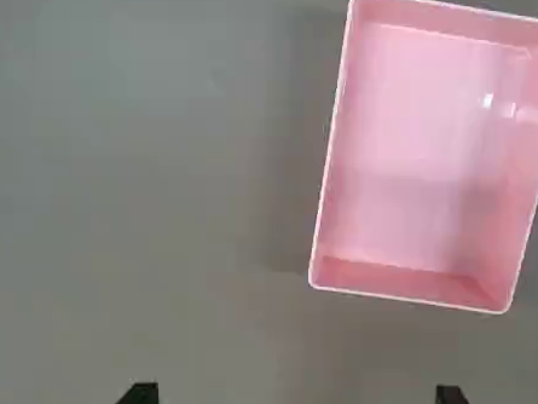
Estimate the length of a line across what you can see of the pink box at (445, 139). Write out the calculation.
Physical size ≈ 32.6 cm
Edges: (418, 303), (467, 7)
Apparent size = √((467 − 418)² + (303 − 7)²) = 300 px
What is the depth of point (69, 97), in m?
0.586
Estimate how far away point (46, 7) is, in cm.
56.0
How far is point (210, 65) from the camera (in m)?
0.577
